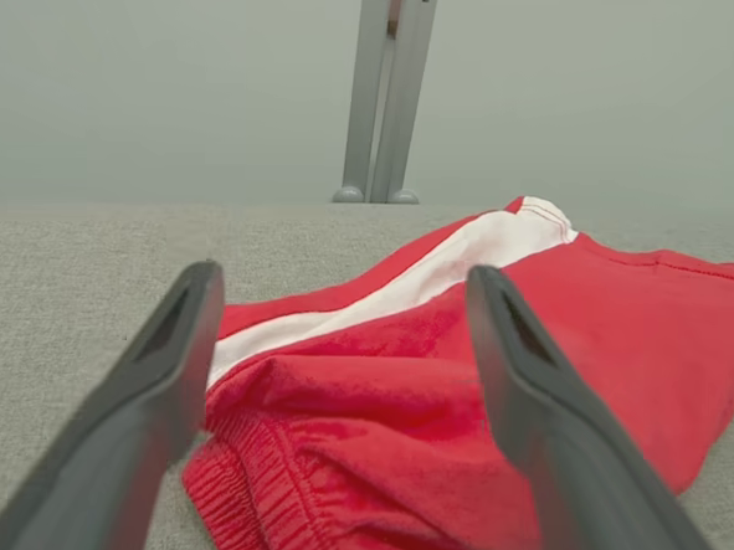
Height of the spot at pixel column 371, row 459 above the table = 5.9 centimeters
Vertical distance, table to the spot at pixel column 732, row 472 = 0.0 centimeters
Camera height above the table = 19.4 centimeters
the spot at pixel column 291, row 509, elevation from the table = 4.5 centimeters
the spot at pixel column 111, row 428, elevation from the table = 13.6 centimeters
